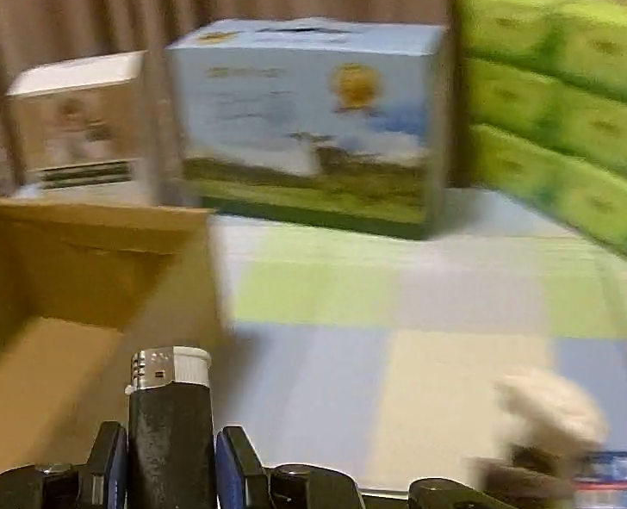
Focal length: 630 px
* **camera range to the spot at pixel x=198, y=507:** 10.9 centimetres
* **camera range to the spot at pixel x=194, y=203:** 75.5 centimetres
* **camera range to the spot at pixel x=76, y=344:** 54.6 centimetres
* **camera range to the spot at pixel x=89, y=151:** 66.0 centimetres
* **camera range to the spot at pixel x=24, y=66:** 155.7 centimetres
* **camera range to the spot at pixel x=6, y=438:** 44.6 centimetres
